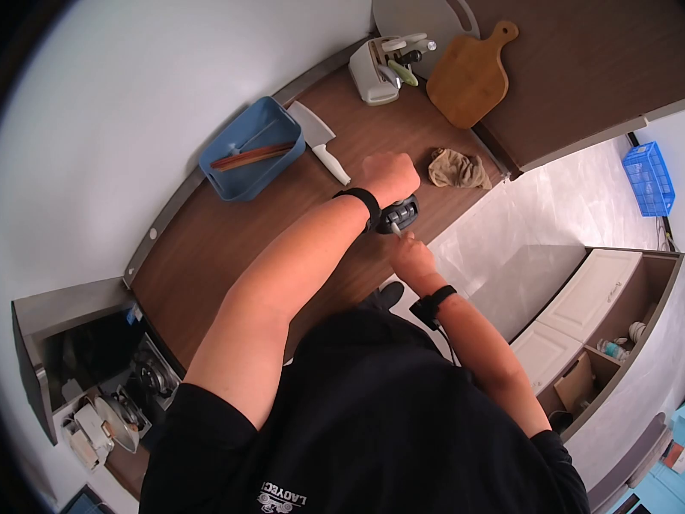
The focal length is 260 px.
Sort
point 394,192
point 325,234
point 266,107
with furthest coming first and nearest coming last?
1. point 266,107
2. point 394,192
3. point 325,234

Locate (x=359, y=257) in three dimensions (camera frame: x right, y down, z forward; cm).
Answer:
(3.9, 0.1, 60.0)

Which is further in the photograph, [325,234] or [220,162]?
[220,162]

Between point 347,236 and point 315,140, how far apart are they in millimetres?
397

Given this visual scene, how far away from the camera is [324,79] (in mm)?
612

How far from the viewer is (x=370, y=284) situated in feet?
2.077

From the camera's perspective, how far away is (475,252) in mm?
1350

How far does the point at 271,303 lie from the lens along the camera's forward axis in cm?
25.3

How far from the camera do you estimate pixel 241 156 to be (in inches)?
24.06

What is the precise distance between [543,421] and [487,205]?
1357 millimetres

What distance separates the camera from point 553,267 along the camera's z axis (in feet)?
4.216

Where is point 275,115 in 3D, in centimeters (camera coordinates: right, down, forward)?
(-18.7, -37.4, 61.7)

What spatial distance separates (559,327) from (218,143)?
63.54 inches

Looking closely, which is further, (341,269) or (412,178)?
(341,269)

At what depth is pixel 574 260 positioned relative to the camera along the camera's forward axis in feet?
4.197

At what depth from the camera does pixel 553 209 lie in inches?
50.76

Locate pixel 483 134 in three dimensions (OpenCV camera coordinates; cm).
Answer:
(36.3, -33.6, 57.6)

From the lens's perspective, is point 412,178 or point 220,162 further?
point 220,162

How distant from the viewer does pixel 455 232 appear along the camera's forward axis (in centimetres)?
133.5

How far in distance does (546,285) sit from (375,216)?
154.2 cm

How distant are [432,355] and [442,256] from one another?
3.602ft

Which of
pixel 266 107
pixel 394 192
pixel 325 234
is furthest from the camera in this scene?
pixel 266 107

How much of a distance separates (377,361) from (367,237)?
34.6cm
